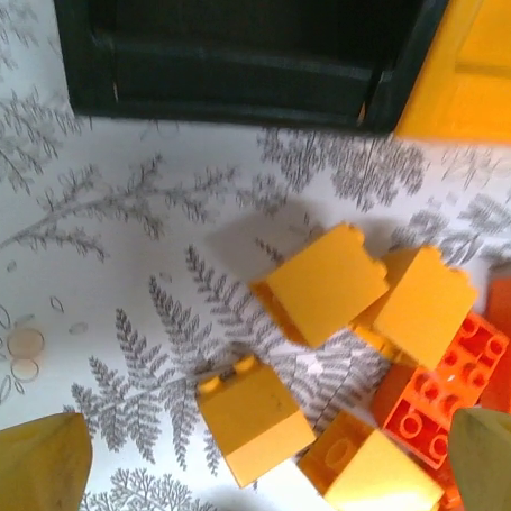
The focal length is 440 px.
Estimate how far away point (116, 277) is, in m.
0.174
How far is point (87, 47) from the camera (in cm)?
13.3
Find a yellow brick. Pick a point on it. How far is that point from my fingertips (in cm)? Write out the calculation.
Where the fingertips would meet: at (269, 430), depth ≈ 9.4 cm
Yellow brick: at (253, 416), depth ≈ 15.4 cm
Ahead = object depth - fingertip depth = 15.4 - 9.4 = 6.0 cm
Right of the fingertips ≈ -0.5 cm
Down from the fingertips ≈ 1.7 cm
Total distance = √(ahead² + right² + down²) = √(6.0² + (-0.5)² + 1.7²) = 6.3 cm
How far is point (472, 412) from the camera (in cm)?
8.5
